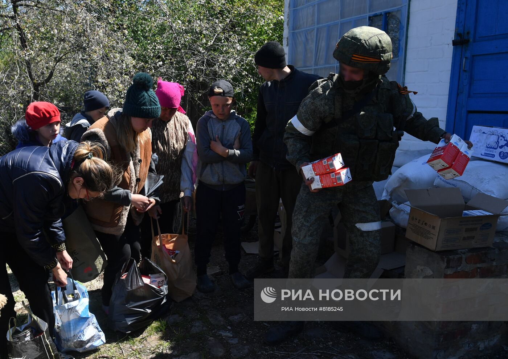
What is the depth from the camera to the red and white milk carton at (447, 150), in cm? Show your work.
Edge pixels: (460, 137), (432, 168)
True span across the line of sight: about 27.1 cm
Span in the image = sqrt((460 - 432)^2 + (168 - 137)^2) = 42 px
Focal length: about 400 px
Distance = focal length * true span / span in the image = 400 * 27.1 / 42 = 258.1 cm
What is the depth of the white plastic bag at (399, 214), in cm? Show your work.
Edge pixels: (405, 202), (405, 228)
True span across the line of sight: about 21.3 cm
Span in the image = 228 - 202 = 26 px
Distance = focal length * true span / span in the image = 400 * 21.3 / 26 = 327.7 cm
